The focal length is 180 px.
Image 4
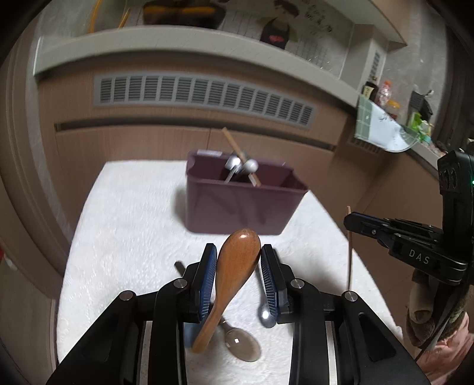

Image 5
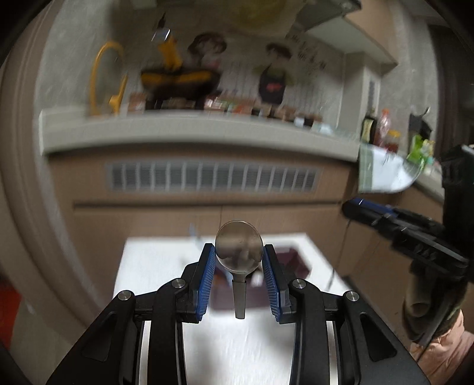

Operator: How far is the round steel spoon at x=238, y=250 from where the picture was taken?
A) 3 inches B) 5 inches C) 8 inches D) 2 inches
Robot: B
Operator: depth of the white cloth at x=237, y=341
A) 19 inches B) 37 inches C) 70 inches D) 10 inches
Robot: D
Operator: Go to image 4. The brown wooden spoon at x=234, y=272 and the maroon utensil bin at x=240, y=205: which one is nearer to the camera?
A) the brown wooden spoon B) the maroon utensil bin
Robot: A
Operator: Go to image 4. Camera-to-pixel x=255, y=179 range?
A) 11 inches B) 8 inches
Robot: A
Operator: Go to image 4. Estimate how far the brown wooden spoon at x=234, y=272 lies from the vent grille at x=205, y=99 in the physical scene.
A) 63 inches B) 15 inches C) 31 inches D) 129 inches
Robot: B
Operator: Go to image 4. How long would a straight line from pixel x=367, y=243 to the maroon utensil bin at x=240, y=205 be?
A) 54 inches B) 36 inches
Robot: B
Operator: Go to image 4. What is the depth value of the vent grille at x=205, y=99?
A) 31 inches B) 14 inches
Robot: B
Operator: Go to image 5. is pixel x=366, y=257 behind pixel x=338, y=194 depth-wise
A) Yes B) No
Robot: A
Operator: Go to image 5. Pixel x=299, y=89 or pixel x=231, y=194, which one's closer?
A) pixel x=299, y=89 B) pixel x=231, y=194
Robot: B
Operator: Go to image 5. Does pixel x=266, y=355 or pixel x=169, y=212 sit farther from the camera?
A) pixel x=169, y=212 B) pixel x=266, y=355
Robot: A
